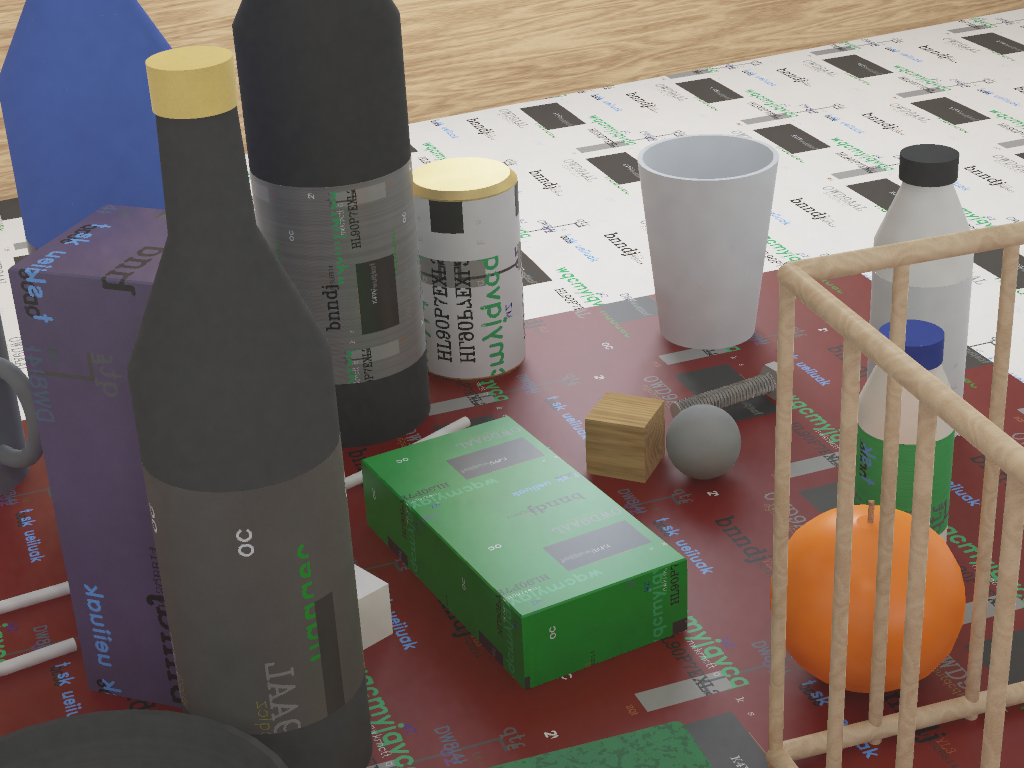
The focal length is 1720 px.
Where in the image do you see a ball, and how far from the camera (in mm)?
(703, 441), 894 mm

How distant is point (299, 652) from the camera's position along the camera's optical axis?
66.6 centimetres

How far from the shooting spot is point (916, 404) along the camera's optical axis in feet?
2.611

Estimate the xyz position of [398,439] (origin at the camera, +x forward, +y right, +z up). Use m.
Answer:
(0.975, -0.064, -0.031)

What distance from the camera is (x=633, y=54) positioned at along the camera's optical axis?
143.14 inches

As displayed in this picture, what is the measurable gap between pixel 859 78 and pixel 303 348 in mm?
3146

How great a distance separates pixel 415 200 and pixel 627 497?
220mm

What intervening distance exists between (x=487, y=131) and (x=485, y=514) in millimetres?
2651

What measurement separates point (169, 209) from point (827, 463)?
0.443m

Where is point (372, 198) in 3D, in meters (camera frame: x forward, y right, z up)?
(0.911, -0.074, 0.098)

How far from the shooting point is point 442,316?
3.329ft

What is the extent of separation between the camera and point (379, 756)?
725mm

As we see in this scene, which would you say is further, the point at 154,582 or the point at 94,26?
the point at 94,26

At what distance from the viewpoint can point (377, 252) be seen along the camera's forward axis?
92.4 centimetres

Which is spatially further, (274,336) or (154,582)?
(154,582)

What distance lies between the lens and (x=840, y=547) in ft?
1.976

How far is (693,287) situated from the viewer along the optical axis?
1039 millimetres

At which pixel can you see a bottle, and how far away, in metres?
(243, 449), 0.621 metres

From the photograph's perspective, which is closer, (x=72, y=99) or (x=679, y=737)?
(x=679, y=737)
